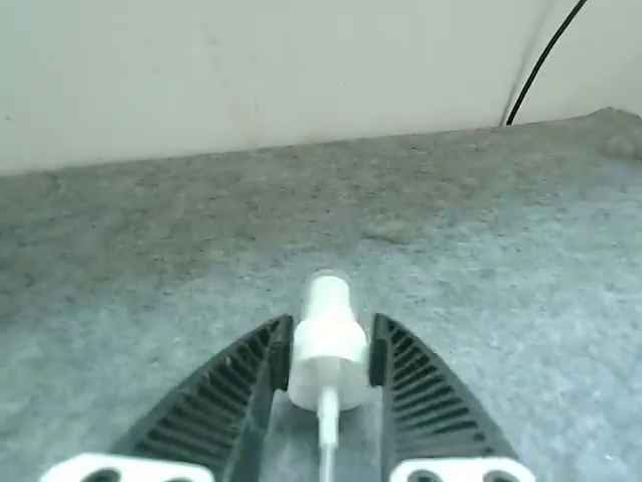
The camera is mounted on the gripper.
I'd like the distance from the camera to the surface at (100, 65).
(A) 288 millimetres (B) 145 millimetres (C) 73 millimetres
(A) 288 millimetres
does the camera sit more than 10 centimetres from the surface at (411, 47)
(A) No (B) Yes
(B) Yes
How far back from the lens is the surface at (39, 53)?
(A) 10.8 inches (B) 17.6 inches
(A) 10.8 inches
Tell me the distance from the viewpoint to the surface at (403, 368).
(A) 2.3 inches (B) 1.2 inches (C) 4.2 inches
(C) 4.2 inches
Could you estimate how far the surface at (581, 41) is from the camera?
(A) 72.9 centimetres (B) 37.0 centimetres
(B) 37.0 centimetres
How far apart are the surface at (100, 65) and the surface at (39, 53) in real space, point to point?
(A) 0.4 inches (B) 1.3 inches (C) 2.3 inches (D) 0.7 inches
(B) 1.3 inches
